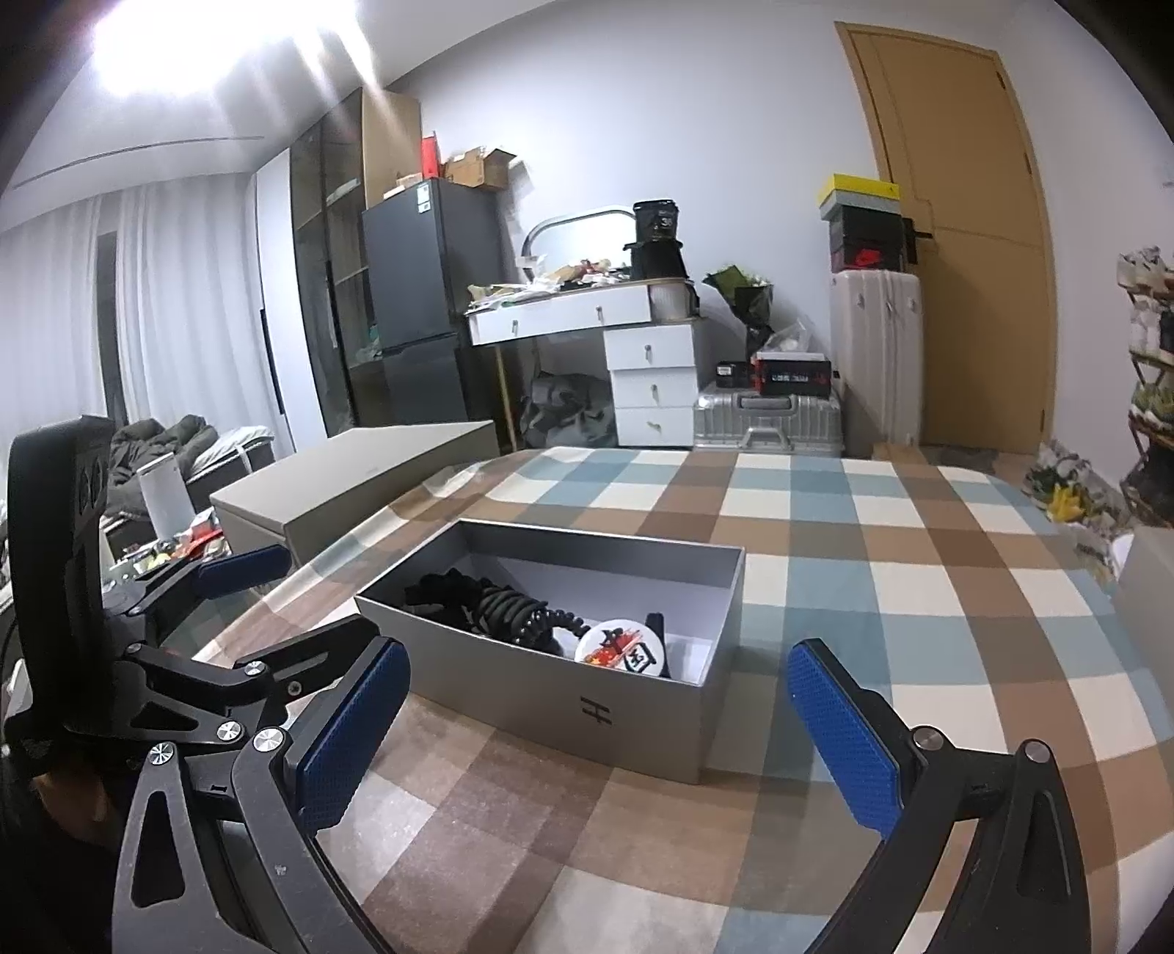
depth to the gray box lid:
48.6 cm.
